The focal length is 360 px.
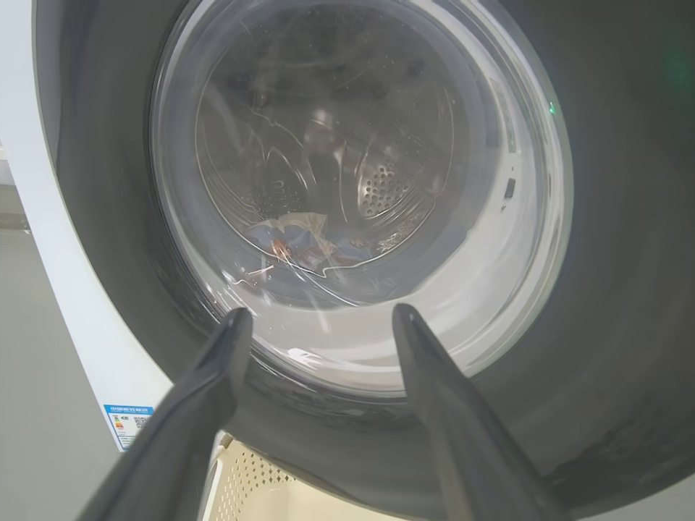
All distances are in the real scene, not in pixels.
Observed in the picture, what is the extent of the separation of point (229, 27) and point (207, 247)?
0.630 ft

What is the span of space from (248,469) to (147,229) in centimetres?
35.2

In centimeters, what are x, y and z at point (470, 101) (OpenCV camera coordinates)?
(11.0, -14.2, 31.5)

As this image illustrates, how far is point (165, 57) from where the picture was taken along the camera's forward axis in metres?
0.250

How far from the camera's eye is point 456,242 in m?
0.391

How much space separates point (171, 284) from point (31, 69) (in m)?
0.200

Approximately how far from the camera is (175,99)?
276 millimetres

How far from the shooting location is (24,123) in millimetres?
264

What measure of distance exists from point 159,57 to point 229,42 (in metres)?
0.056

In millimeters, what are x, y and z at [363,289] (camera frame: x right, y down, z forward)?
(18, 33, 412)

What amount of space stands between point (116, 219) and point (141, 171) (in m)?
0.047

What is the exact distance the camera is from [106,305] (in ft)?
1.210

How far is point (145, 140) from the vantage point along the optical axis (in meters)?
0.274

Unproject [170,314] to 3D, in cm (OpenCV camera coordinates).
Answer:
(-17.1, 5.3, 33.7)

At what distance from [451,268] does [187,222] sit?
0.281 meters

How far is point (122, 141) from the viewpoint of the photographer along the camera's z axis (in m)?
0.265

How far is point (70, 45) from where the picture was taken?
219 millimetres

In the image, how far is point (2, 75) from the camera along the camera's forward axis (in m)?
0.244
